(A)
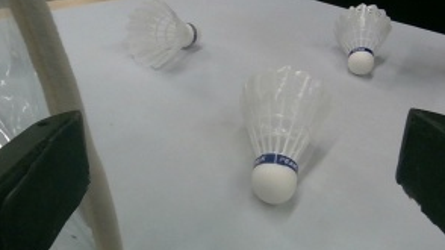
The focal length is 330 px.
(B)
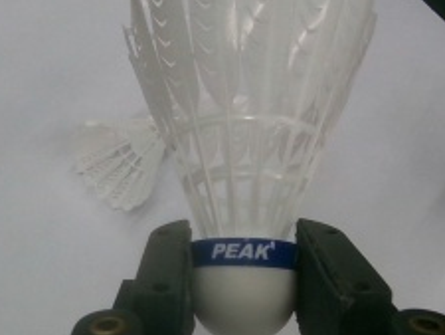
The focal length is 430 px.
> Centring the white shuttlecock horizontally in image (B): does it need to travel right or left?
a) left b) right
b)
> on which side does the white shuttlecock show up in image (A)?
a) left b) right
b)
